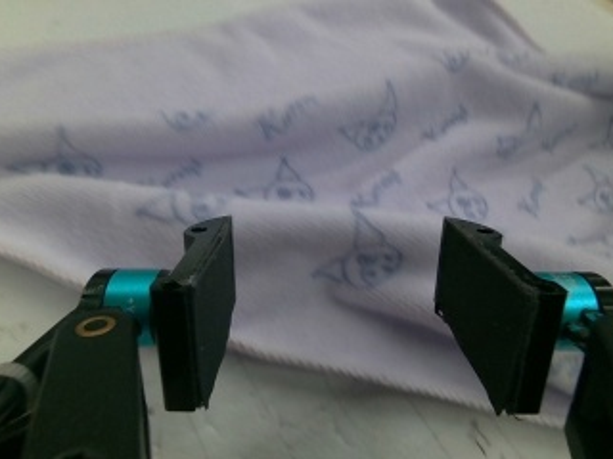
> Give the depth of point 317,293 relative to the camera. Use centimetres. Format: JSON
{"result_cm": 13.8}
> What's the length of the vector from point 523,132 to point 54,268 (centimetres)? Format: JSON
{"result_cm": 22.9}
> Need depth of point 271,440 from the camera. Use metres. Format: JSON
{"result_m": 0.112}
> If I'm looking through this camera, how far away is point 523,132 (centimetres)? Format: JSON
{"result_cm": 22.6}
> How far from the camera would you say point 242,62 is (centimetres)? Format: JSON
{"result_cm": 21.3}
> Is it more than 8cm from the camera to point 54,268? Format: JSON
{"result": true}
